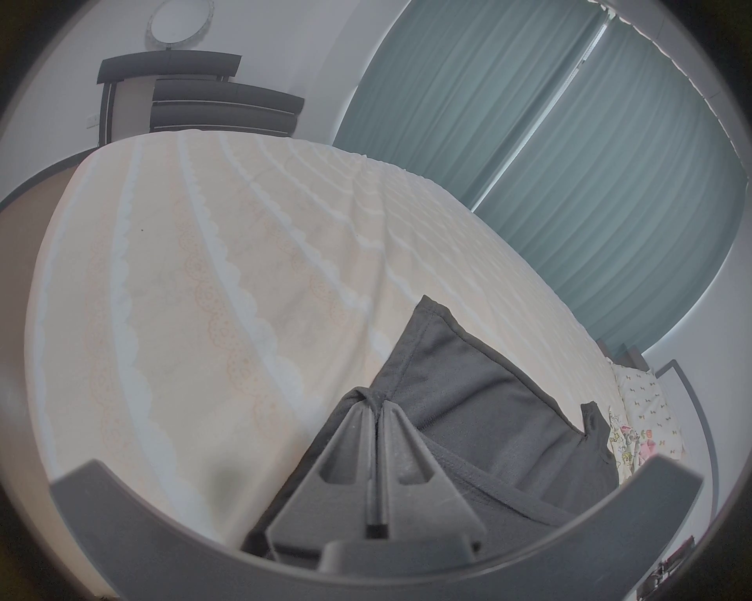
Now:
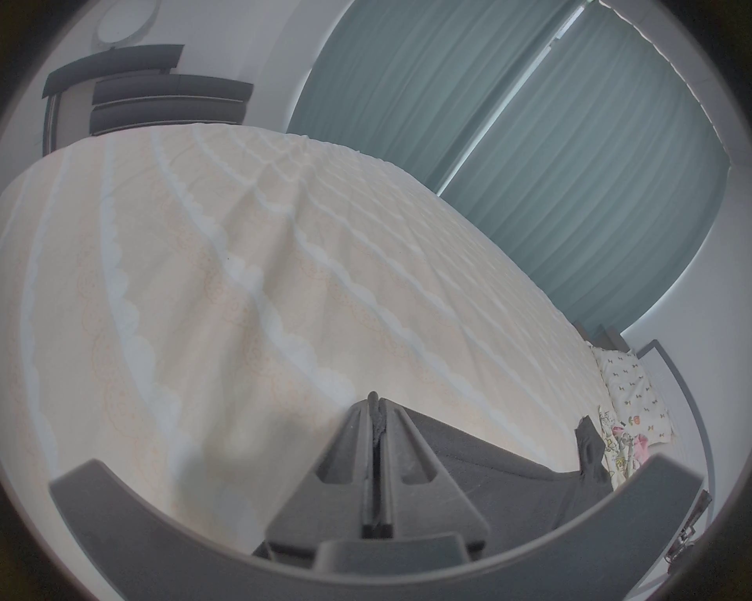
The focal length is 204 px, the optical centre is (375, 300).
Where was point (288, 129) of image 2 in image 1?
[336, 144]
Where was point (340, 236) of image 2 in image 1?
[410, 235]
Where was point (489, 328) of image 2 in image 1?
[508, 309]
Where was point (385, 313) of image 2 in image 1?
[441, 280]
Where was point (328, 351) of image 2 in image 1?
[416, 289]
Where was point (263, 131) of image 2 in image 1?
[334, 149]
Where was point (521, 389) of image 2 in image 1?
[530, 352]
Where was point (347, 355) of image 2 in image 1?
[424, 293]
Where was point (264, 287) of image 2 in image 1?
[381, 253]
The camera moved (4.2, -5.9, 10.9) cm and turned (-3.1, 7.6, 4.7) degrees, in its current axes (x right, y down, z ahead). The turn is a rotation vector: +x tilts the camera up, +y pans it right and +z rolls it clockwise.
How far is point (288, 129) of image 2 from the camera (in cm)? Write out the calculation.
Same point in image 1: (336, 144)
Lens distortion: too large to triangulate
Depth by eye ≈ 147.5 cm
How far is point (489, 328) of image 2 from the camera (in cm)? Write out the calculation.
Same point in image 1: (508, 309)
Lens distortion: too large to triangulate
Depth by eye ≈ 25.4 cm
